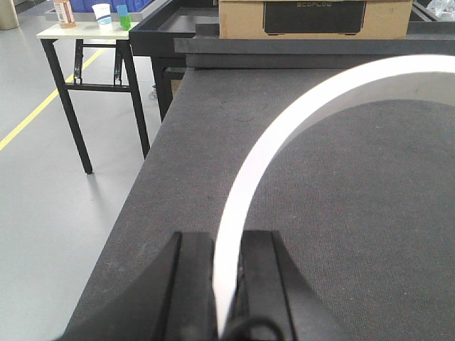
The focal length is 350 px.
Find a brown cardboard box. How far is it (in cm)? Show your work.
Pixel: (245, 19)
Endpoints: (220, 19), (408, 19)
Size in the image = 408 - 220 = 188 px
Real size ≈ 46.9 cm
Depth = focal length * real size / size in the image = 350 * 46.9 / 188 = 87.3 cm
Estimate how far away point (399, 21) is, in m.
0.893
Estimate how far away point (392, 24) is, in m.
0.897
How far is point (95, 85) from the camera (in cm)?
161.1
